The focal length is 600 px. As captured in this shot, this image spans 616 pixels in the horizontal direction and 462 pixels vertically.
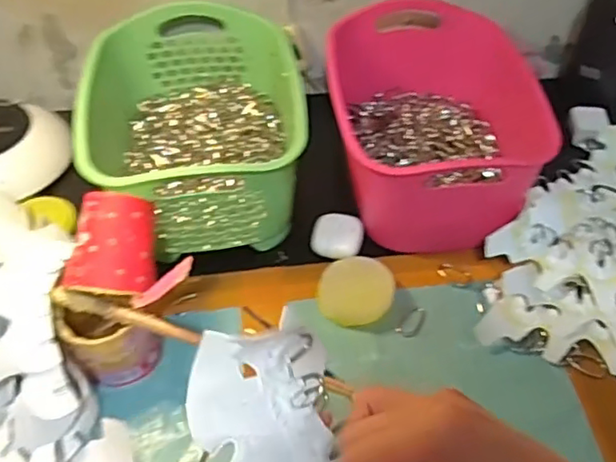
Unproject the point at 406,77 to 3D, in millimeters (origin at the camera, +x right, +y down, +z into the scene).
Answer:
(116, -178, 702)

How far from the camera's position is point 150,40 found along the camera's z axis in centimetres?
66.6

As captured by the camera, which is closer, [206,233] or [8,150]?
[206,233]

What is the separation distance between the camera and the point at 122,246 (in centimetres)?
46.6

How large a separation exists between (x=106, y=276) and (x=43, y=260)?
0.069 meters

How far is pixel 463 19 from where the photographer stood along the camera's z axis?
0.656 metres

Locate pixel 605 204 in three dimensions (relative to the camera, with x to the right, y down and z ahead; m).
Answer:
(0.319, -0.029, 0.616)

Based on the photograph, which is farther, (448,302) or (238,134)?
(238,134)

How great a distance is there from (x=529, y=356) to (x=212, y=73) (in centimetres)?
46.0

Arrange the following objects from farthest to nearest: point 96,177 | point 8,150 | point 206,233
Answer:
point 8,150 > point 206,233 > point 96,177

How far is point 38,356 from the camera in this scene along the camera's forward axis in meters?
0.447

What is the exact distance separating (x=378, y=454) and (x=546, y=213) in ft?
1.480

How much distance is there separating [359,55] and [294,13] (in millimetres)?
85

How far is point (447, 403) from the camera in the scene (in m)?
0.241

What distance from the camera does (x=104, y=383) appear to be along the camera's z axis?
508 millimetres

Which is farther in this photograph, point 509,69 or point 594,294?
point 509,69

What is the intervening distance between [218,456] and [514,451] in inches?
5.90

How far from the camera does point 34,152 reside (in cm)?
65.0

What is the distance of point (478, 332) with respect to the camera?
51.0 centimetres

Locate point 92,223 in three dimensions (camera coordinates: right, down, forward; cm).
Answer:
(-15.7, -0.4, 46.7)

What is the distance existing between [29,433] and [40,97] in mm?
422

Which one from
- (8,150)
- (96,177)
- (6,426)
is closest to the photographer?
(6,426)

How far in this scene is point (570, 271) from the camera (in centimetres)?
53.6
